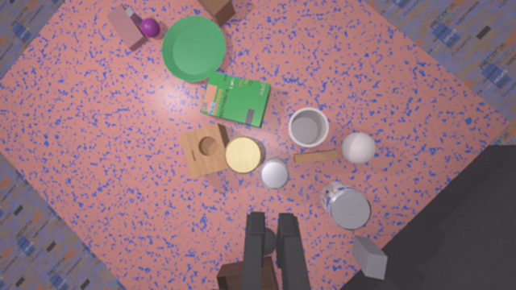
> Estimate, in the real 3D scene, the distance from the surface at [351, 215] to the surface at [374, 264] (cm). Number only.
10.8
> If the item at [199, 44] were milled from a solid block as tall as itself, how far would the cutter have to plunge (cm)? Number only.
1.5
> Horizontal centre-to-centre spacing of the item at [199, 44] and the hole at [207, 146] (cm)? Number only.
23.8
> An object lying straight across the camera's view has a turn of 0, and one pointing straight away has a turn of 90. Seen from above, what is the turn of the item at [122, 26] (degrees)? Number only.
54
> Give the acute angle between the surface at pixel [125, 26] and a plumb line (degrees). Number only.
90
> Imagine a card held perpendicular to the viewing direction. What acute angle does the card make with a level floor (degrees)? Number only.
6
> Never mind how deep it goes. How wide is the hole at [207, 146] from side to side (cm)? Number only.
4.2
